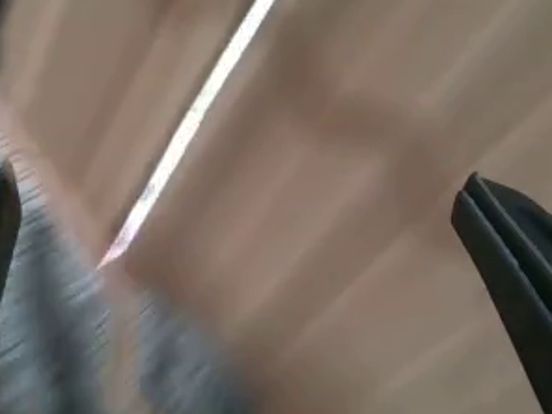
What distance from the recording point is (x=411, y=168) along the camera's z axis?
0.543 meters

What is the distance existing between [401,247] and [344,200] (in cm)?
7.0

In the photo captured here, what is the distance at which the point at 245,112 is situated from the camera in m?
0.585

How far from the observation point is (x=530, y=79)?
0.480 metres

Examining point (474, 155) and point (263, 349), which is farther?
point (263, 349)

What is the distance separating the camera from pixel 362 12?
19.87 inches

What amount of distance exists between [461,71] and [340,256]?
213 mm

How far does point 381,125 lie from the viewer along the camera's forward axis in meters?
0.539

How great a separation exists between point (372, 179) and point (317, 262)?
0.113 meters

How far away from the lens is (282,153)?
59.3 cm

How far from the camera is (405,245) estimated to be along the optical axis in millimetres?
584

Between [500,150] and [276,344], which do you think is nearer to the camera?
[500,150]

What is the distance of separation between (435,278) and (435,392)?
14.7cm

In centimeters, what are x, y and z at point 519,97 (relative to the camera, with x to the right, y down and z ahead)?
(18.5, -8.3, 48.9)

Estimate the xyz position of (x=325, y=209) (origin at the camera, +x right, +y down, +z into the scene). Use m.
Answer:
(0.047, 0.003, 0.598)

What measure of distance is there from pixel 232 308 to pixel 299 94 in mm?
282

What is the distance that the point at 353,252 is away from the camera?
608 millimetres

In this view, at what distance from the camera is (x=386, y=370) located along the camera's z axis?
0.669 m

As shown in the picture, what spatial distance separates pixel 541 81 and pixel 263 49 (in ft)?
0.731

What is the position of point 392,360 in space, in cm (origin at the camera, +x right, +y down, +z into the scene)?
(12.4, 16.5, 66.1)
